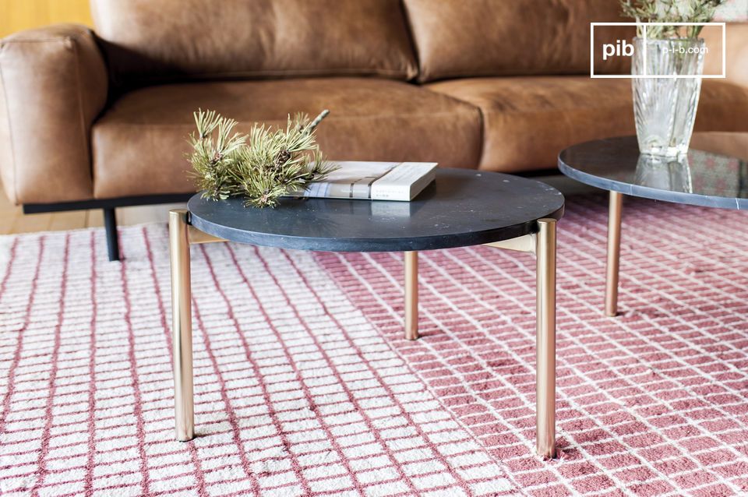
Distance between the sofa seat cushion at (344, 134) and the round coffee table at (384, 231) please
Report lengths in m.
Best guess: 1.168 metres.
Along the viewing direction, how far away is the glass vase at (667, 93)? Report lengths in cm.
I'd say 243.9 centimetres.
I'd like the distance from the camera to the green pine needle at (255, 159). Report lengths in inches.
Maybe 80.2 inches.
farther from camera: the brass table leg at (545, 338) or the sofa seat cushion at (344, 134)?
My answer is the sofa seat cushion.
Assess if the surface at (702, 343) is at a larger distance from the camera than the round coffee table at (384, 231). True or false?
true
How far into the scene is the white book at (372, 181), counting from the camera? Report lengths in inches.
About 82.4 inches from the camera.
